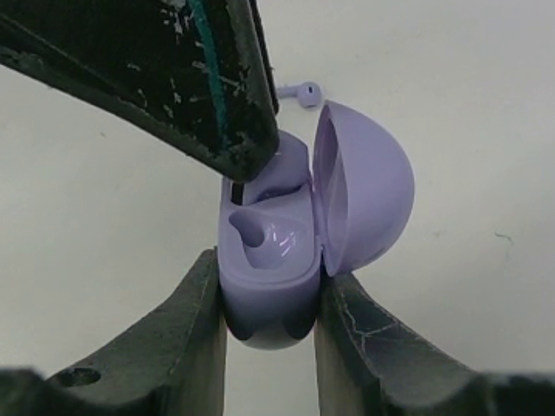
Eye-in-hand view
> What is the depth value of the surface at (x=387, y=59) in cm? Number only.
41.5
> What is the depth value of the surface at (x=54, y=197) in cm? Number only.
34.5
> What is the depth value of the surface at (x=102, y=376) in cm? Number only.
7.6
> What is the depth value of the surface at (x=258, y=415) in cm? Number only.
28.1
